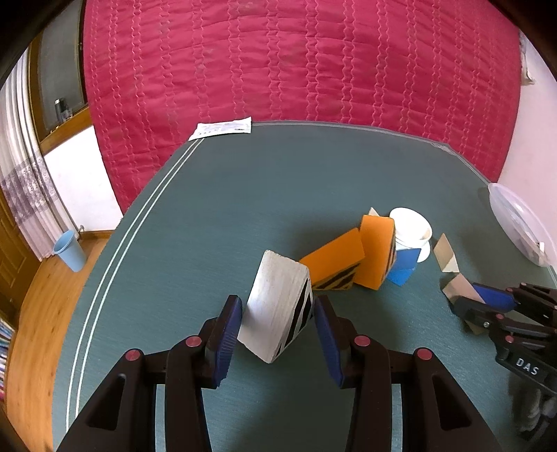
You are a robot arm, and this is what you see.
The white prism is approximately 4 centimeters in width.
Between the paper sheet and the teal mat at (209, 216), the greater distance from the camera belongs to the paper sheet.
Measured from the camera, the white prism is 11 centimeters away.
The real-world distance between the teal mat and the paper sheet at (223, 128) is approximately 33 centimeters.
